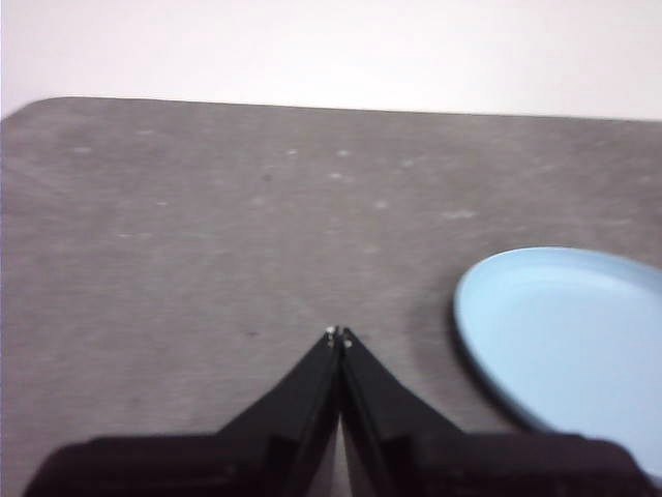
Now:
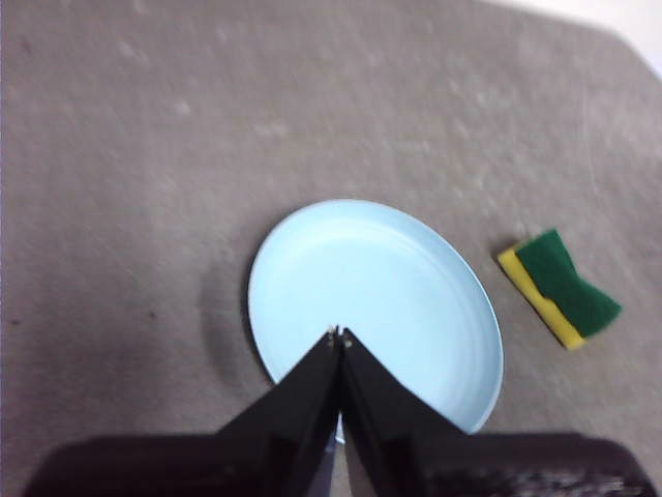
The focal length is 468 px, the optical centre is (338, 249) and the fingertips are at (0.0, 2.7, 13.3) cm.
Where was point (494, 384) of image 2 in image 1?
out of view
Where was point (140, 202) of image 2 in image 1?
[349, 261]
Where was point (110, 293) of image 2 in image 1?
[328, 319]
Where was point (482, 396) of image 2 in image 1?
out of view
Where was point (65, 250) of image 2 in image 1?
[292, 289]
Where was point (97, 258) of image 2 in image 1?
[318, 295]
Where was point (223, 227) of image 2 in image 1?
[423, 278]
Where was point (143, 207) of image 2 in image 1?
[352, 264]
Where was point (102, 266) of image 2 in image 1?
[322, 300]
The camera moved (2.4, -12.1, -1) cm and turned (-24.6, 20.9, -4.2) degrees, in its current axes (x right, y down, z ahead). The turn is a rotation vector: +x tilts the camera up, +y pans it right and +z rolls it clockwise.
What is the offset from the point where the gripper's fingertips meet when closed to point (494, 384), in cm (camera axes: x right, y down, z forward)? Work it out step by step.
In image 1: out of view, so can't triangulate
Estimated depth ≈ 35.6 cm
Right of the camera = (x - centre x) · depth / focal length = (494 - 338) · 35.6 / 468 = 11.9 cm
Down from the camera = (y - centre y) · depth / focal length = (384 - 249) · 35.6 / 468 = 10.3 cm
From the fingertips = (right, down, depth) - fingertips = (11.9, 10.3, 35.6) - (0.0, 2.7, 13.3) = (11.9, 7.6, 22.3) cm
If I closed now, would that point be between the fingertips? no
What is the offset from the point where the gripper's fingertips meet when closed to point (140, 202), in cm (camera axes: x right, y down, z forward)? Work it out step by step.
In image 1: (349, 261)
Lens distortion: small
Without the rotation = (349, 261) rotated by (24.6, -20.9, 4.2) degrees = (169, 34)
Parallax in y = 34 - 202 = -168 px
Pixels from centre = 34 - 249 = -215 px
Depth = (focal length · move down - pixels from centre · move ahead) / parallax = (468 · (-12.1) - (-215) · (-1)) / (-168) = (-5662.8 - 215) / (-168) = -5877.8 / (-168) = 35.0 cm
Right of the camera = (x - centre x) · depth / focal length = (140 - 338) · 35.0 / 468 = -14.8 cm
Down from the camera = (y - centre y) · depth / focal length = (202 - 249) · 35.0 / 468 = -3.5 cm
From the fingertips = (right, down, depth) - fingertips = (-14.8, -3.5, 35.0) - (0.0, 2.7, 13.3) = (-14.8, -6.2, 21.7) cm
If I closed now, would that point be between the fingertips? no
